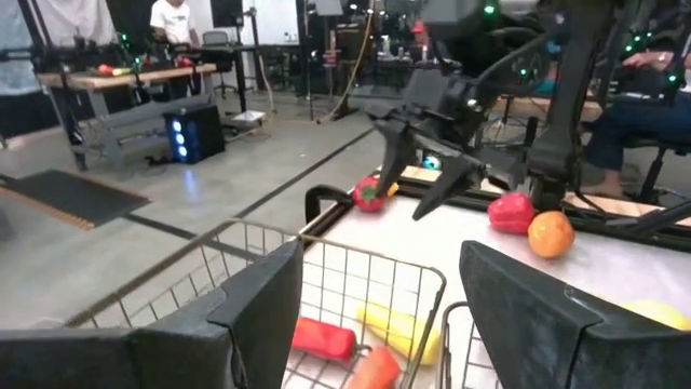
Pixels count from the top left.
When the point at (x=109, y=131) and the point at (x=207, y=50) are compared by distance to the camera, the closer is the point at (x=109, y=131).
From the camera's viewpoint, the closer of the point at (x=552, y=270) and the point at (x=57, y=269) is the point at (x=552, y=270).
Measured from the camera, the point at (x=283, y=136) sits behind the point at (x=107, y=81) by 1.46 metres.
The distance between the lens and the point at (x=231, y=174) is 3.25 metres.
